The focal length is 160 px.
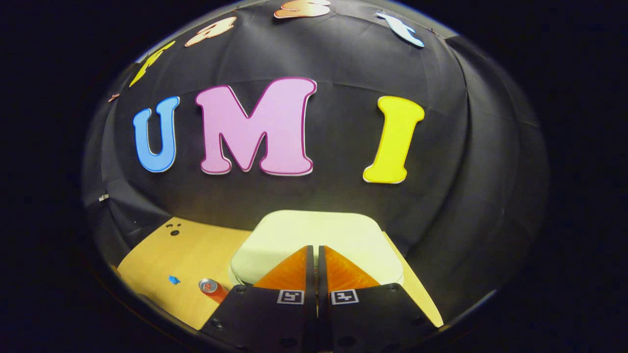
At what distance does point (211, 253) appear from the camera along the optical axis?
1.427 ft

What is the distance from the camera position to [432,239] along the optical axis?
0.522 m

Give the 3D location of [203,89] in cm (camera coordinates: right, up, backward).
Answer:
(-31.7, 29.8, -29.1)

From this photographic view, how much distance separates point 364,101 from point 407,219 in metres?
0.527

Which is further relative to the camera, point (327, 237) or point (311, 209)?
point (311, 209)

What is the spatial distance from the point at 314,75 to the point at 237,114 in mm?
229

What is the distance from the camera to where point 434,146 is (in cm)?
40.3

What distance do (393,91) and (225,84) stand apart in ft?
1.519

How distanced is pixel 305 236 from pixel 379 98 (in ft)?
1.333

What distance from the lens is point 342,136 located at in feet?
1.285

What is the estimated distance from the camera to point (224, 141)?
0.377m

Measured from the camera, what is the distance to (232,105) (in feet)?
1.080

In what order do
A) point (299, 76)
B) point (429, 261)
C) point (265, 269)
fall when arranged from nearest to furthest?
point (265, 269)
point (299, 76)
point (429, 261)

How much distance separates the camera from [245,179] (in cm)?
44.1

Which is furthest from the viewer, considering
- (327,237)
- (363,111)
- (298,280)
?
(363,111)

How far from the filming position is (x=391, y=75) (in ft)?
1.005

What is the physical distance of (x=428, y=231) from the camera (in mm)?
560

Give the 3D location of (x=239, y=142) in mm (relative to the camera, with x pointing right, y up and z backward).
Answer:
(-203, 119, -381)

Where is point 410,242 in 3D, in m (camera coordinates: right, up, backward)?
(0.479, -0.349, -0.623)

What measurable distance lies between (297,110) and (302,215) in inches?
10.98

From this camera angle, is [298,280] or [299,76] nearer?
[298,280]

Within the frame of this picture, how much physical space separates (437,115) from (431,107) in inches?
1.56

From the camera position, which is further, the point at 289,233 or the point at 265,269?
the point at 289,233
